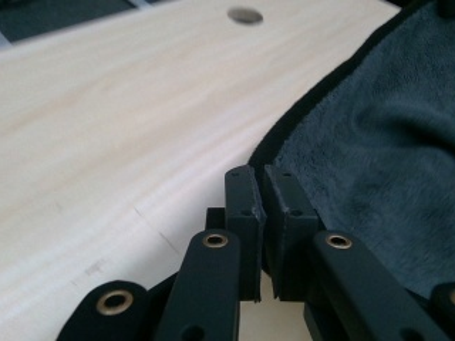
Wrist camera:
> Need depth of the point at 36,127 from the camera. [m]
Approximately 0.254 metres.
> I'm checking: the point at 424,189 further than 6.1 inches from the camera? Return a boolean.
true
